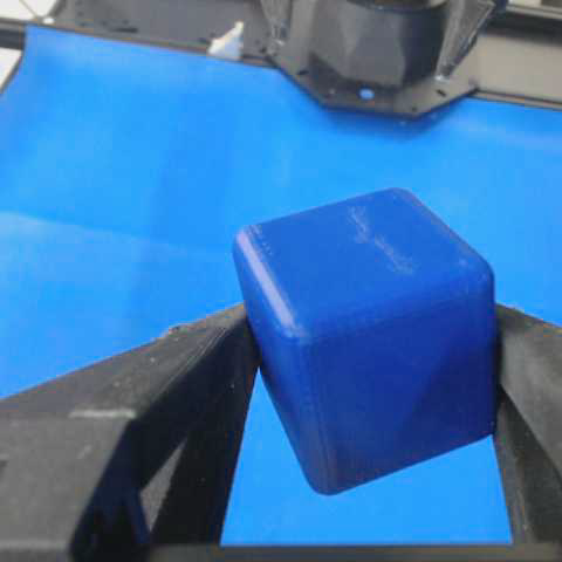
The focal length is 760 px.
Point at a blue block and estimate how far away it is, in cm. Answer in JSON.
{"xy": [369, 334], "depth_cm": 12.0}
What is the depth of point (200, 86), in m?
0.676
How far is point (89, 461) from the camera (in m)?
0.080
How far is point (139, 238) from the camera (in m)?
0.555
